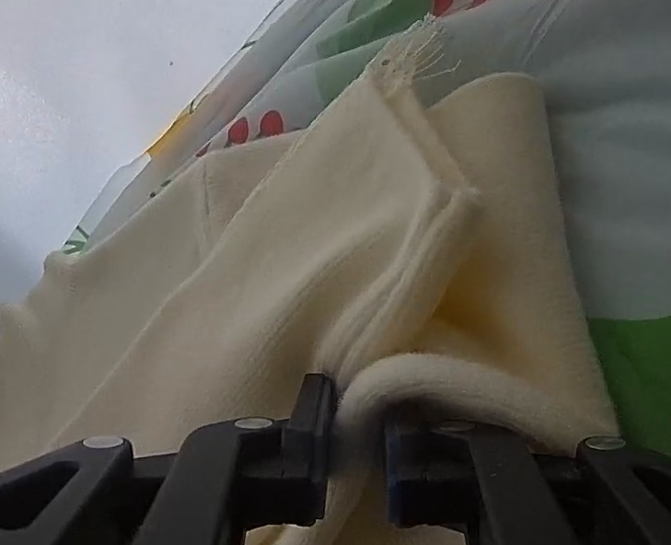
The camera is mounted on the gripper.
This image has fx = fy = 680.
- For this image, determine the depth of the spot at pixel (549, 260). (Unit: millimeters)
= 142
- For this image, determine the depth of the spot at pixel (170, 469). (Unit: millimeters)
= 84
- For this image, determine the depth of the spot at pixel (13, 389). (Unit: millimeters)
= 303
